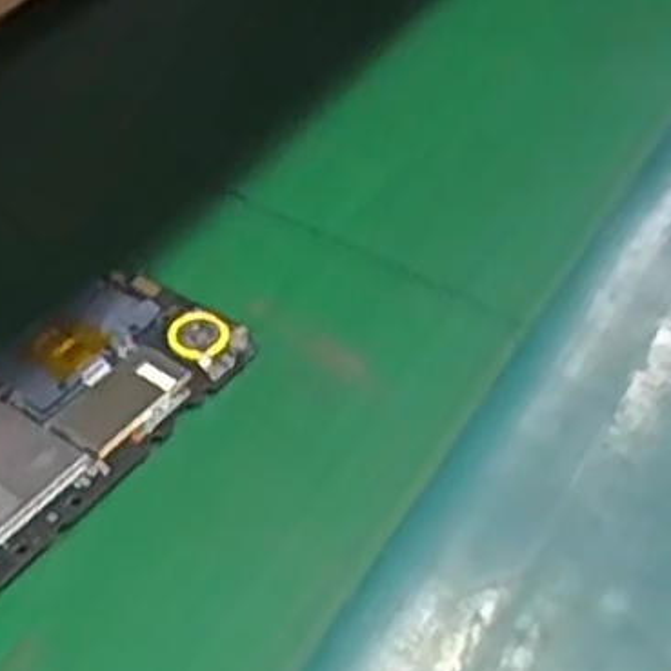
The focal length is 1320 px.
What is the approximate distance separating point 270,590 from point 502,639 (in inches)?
2.89

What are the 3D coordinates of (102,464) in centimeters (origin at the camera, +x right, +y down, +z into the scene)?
(-7.3, 4.0, 42.1)

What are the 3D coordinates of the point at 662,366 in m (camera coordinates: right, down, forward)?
(0.114, 0.011, 0.457)

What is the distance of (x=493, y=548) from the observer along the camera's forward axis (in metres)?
0.399

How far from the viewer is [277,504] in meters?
0.427

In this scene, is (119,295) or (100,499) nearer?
(100,499)

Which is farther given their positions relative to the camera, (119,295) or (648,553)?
(119,295)

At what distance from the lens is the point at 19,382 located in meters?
0.441

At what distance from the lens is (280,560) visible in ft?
1.363

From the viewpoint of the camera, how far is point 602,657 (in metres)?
0.382

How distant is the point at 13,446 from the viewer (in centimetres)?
42.1

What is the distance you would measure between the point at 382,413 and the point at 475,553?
76mm

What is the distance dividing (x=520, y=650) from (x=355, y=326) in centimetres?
14.0

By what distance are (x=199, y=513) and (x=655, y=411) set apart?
0.505 feet

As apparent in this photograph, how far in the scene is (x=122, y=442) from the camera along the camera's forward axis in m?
0.428

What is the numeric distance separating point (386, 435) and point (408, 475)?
16 millimetres

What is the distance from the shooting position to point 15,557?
397 millimetres

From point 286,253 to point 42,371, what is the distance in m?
0.105

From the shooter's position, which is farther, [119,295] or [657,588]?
[119,295]

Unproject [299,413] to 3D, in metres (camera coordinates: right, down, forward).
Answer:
(-0.012, 0.026, 0.452)

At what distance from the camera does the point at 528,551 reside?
1.316 feet
